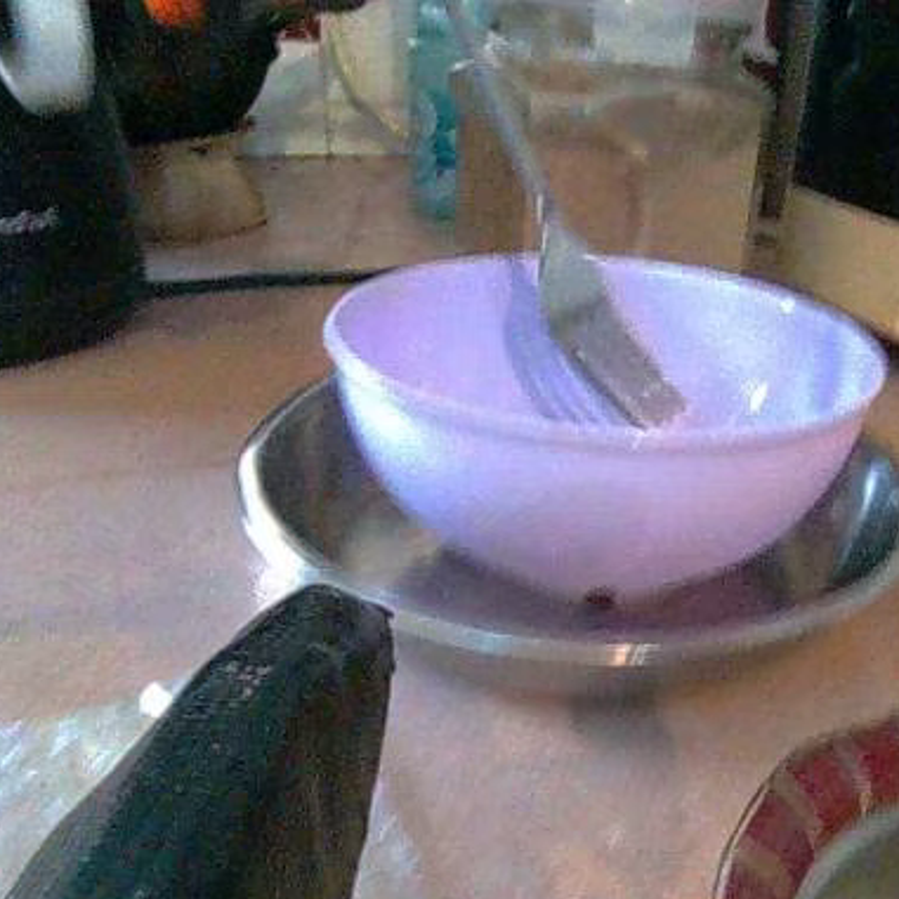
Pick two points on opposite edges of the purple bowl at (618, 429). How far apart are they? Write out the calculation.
True size ~ 11.8 cm
Opposite edges: (349, 421), (854, 437)
Size in the image = sqrt((854 - 349)**2 + (437 - 421)**2) = 505 px
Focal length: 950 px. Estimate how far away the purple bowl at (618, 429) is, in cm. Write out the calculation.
Depth = focal length * true size / size in the image = 950 * 11.8 / 505 = 22.2 cm
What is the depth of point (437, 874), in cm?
18.0
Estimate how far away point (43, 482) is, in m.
0.30
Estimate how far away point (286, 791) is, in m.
0.07
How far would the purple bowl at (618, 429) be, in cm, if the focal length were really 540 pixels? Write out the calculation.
Depth = focal length * true size / size in the image = 540 * 11.8 / 505 = 12.6 cm
